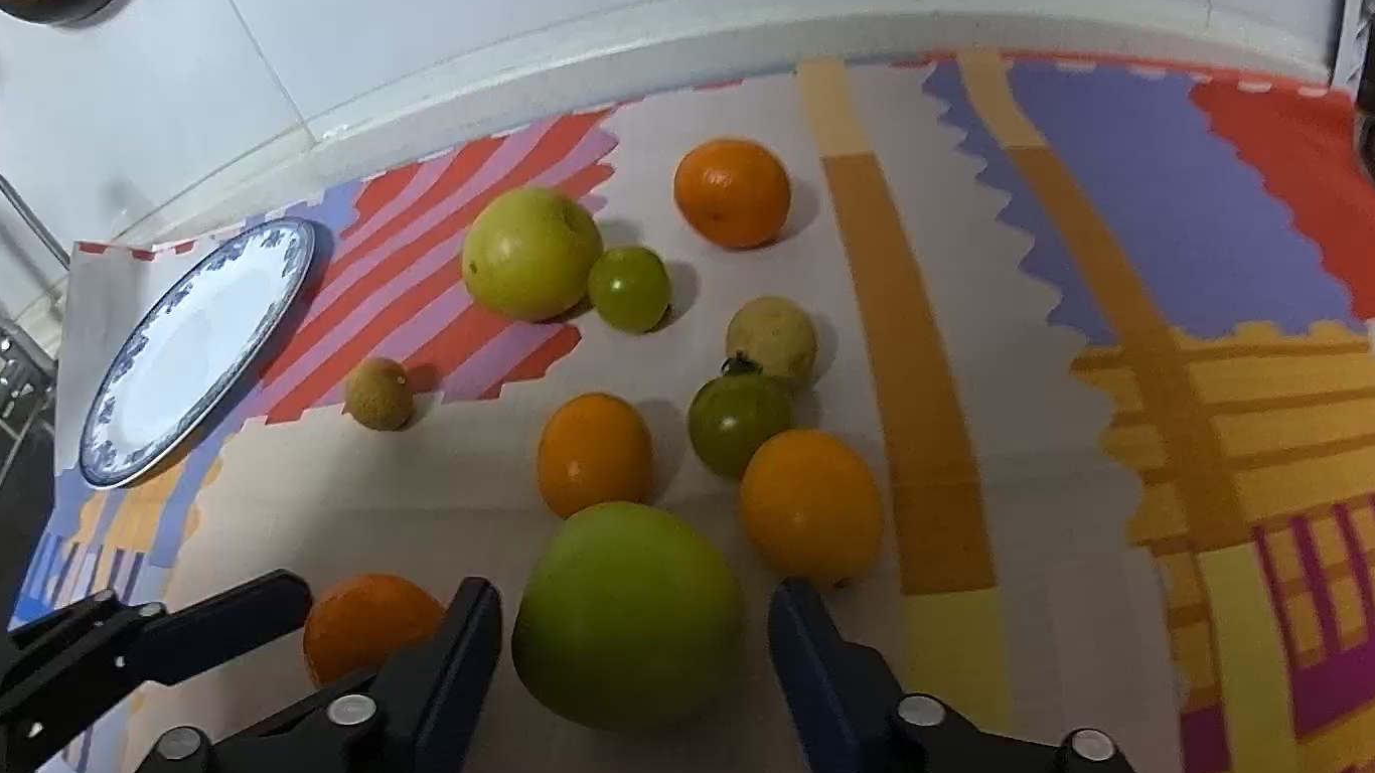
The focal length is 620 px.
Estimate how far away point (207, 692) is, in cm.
17.1
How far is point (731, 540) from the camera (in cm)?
15.8
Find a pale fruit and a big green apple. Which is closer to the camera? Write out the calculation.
Pale fruit: at (533, 247), depth ≈ 19.9 cm
Big green apple: at (628, 628), depth ≈ 10.3 cm
Comparison: 10.3 < 19.9
Closer: big green apple
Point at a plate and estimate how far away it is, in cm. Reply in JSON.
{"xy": [198, 337], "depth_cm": 32.7}
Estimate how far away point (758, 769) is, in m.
0.122
